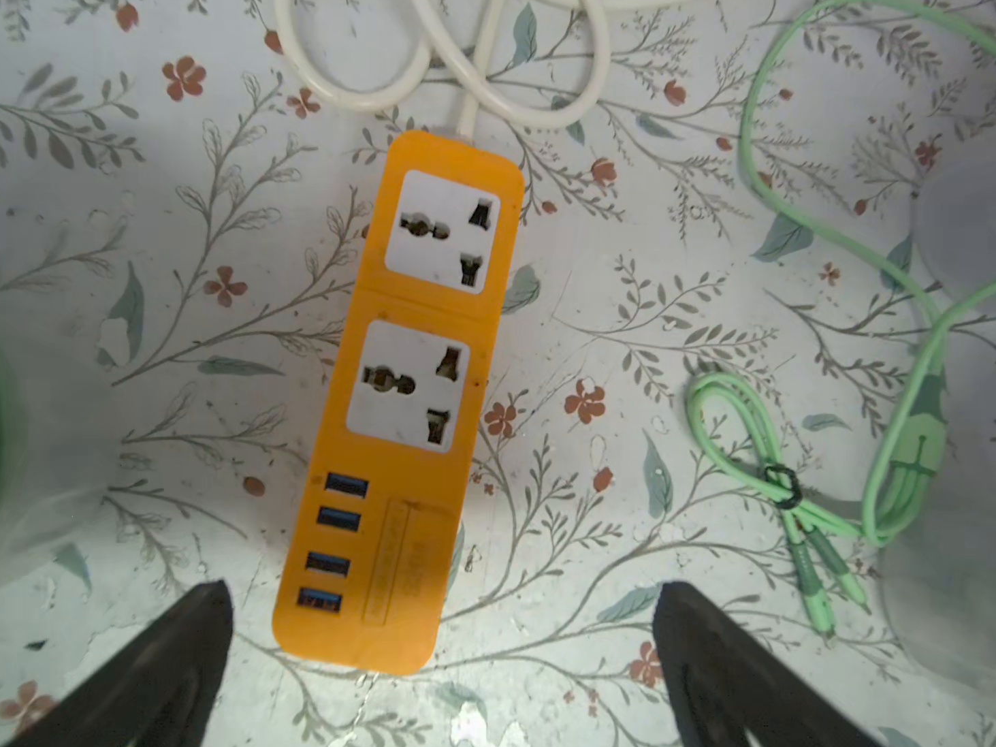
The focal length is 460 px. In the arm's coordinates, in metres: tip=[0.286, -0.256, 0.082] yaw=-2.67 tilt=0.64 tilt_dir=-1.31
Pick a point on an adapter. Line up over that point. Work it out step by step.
Adapter: at (365, 577)
Going straight down, the gripper lands at: (432, 553)
Offset right in the image ≈ -0.019 m
Offset up in the image ≈ -0.006 m
Image right, in the arm's axes = (cos(yaw), sin(yaw)) = (cos(-2.67), sin(-2.67)) = (-0.891, -0.454)
Image up, in the arm's axes = (-sin(yaw), cos(yaw)) = (0.454, -0.891)
Move = offset right * image right + offset up * image up = -0.019 * (-0.891, -0.454) + (-0.006) * (0.454, -0.891) = (0.014, 0.014) m
Goal = tip + move = (0.286, -0.256) + (0.014, 0.014) = (0.300, -0.242) m
Length of the move = sqrt(0.014^2 + 0.014^2) = 0.01980 m
Already lined up (within 0.02 m)? 0.01980 < 0.02, so yes
